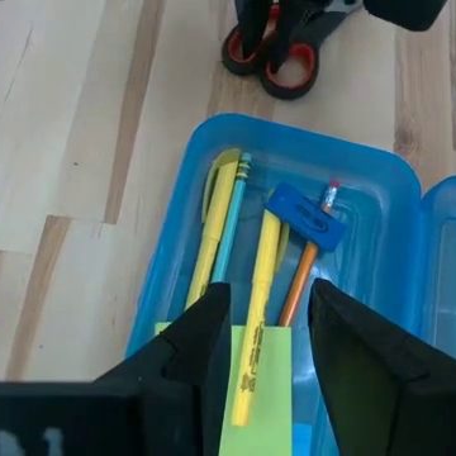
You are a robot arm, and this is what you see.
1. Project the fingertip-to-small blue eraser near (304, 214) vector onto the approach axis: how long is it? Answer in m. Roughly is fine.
0.14
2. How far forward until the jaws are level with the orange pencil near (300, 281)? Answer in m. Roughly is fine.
0.13
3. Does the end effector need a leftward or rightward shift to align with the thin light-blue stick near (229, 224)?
left
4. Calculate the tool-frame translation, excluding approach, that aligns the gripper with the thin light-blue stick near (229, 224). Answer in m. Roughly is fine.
left 0.01; down 0.03
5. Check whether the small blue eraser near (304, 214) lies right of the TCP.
yes
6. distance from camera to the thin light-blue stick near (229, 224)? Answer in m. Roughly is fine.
0.26
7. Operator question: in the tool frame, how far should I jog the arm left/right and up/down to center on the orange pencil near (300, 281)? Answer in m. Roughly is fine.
right 0.03; down 0.06
